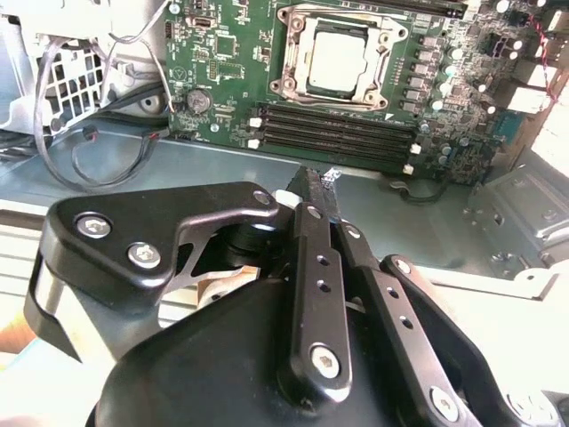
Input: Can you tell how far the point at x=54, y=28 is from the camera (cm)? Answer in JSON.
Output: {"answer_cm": 21.7}
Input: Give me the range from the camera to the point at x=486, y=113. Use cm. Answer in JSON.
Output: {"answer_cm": 30.0}
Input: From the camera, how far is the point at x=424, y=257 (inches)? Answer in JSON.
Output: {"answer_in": 9.6}
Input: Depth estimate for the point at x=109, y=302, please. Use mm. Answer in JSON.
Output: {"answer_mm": 71}
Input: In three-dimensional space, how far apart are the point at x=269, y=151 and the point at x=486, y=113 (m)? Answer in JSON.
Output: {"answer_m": 0.194}
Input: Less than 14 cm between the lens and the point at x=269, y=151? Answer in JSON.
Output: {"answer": false}
